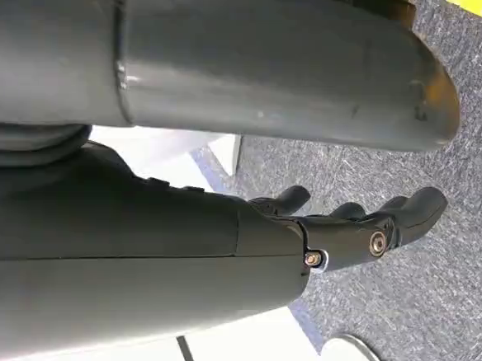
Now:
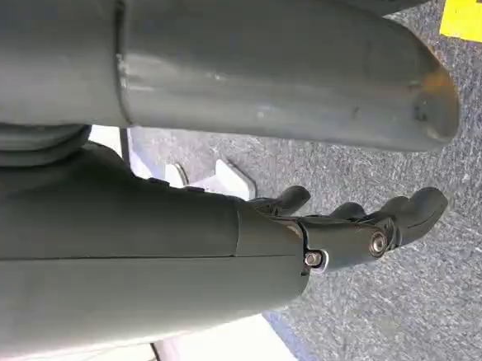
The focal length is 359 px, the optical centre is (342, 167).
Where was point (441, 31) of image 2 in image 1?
out of view
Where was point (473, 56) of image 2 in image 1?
[468, 27]
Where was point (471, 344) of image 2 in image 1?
[415, 283]
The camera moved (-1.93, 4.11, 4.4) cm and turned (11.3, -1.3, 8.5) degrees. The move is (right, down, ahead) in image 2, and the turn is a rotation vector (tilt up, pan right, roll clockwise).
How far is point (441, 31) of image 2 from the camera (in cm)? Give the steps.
In image 1: out of view, so can't triangulate
Depth by eye ≈ 63.2 cm
